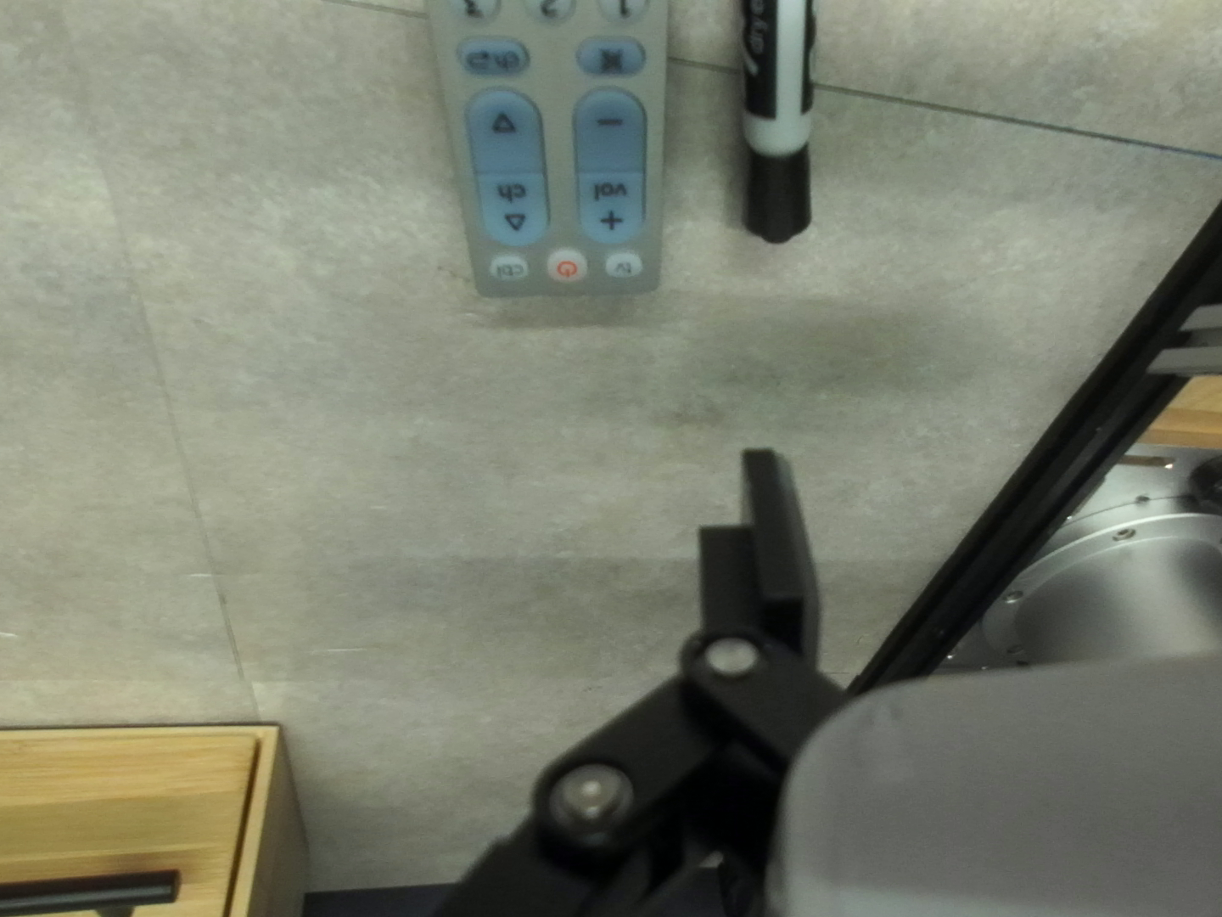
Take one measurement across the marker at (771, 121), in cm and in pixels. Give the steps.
Real span ≈ 1.6 cm
Edges: (742, 122), (811, 121)
Span in pixels = √((811 - 742)² + (122 - 121)²) = 69 px
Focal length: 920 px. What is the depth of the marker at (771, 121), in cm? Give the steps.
Distance from the camera = focal length · real span / span in pixels = 920 · 1.6 / 69 = 21.3 cm
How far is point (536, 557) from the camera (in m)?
0.36
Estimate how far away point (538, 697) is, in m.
0.45
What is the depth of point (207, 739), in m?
0.42
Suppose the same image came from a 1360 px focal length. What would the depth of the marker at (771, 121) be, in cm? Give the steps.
Distance from the camera = focal length · real span / span in pixels = 1360 · 1.6 / 69 = 31.5 cm
